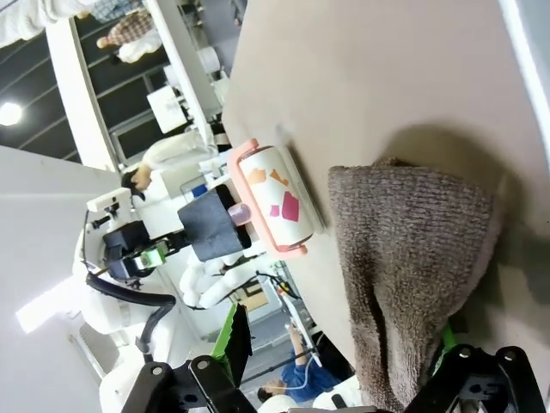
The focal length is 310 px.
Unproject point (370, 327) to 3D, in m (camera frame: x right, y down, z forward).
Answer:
(0.048, 0.053, 0.138)

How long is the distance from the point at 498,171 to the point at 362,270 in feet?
0.237

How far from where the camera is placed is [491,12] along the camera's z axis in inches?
2.50

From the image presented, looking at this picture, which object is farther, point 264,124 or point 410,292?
point 264,124

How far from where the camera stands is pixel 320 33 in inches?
6.58

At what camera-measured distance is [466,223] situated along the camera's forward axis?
3.57 inches

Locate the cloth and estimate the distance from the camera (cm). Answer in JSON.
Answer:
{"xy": [412, 259], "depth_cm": 11.0}

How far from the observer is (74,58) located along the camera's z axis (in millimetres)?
4483

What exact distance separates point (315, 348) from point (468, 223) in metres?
2.165

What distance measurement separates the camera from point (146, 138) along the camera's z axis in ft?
17.055

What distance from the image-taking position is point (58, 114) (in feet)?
14.901

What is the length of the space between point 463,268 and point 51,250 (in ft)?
10.584

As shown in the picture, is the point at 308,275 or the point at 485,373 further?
the point at 308,275

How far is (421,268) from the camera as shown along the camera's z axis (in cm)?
10.8

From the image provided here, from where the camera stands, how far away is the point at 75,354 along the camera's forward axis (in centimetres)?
209.1

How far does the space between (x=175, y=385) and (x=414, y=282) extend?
0.094m

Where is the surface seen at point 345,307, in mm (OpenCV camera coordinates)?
(104, 128, 419)

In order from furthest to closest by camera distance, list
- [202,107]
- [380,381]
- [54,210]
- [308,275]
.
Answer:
[54,210]
[202,107]
[308,275]
[380,381]
